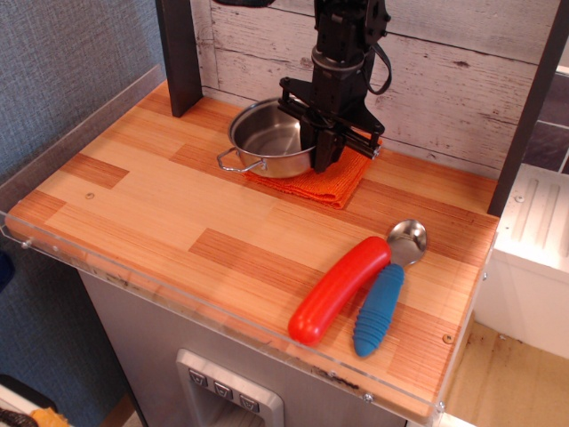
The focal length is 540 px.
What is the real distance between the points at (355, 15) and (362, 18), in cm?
0.6
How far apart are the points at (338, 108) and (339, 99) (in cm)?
0.9
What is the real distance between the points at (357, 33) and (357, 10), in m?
0.021
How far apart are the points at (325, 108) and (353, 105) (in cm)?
2.7
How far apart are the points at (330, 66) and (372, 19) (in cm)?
4.6
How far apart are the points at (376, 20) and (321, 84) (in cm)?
6.4
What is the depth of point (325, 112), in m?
0.436
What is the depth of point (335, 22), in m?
0.381
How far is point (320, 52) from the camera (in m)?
0.405
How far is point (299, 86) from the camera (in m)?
0.456
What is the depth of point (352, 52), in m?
0.393
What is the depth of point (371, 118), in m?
0.436
